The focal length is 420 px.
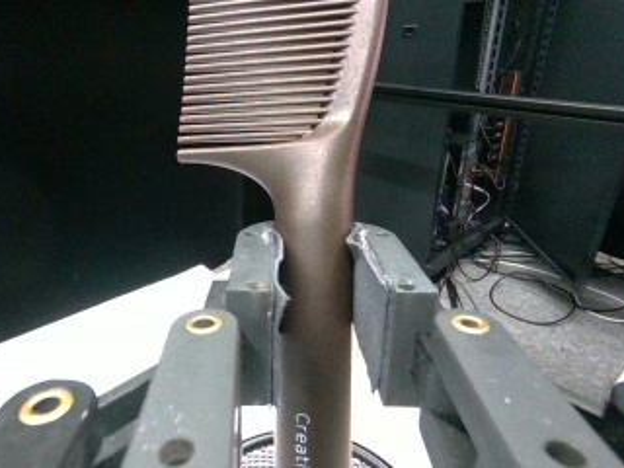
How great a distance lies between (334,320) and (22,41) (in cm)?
62.1

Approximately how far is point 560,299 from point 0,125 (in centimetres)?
164.3

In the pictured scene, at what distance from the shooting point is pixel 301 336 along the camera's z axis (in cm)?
9.5

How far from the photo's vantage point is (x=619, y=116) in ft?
2.452

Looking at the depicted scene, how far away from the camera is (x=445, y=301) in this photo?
1.489m

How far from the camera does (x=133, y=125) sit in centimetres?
64.8

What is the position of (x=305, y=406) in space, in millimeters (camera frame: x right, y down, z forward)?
(-2, 39, 96)

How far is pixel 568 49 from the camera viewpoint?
145.6cm

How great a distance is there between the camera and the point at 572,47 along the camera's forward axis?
4.707ft

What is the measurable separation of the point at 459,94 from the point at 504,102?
102 millimetres

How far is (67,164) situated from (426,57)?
1.131 metres

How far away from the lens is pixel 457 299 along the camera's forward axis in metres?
1.488

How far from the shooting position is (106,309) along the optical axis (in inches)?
15.84

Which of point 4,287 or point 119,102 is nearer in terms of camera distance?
point 4,287

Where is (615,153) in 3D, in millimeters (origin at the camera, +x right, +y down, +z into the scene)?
(842, -226, 1248)

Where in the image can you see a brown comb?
[305,127]

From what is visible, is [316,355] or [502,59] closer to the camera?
[316,355]

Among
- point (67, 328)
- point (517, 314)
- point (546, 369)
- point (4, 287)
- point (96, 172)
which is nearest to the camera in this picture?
point (67, 328)
